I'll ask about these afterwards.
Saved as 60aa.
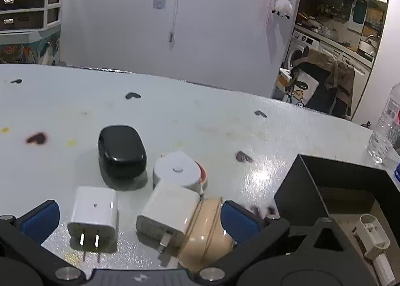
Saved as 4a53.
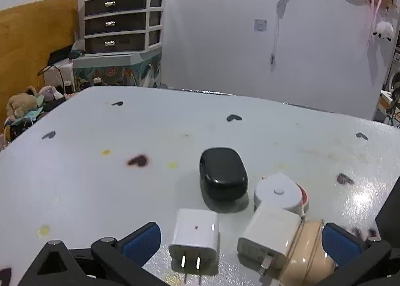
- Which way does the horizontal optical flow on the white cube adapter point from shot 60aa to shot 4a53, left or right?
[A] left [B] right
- [B] right
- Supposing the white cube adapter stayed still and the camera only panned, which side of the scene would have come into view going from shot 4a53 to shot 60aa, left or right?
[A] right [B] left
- [A] right
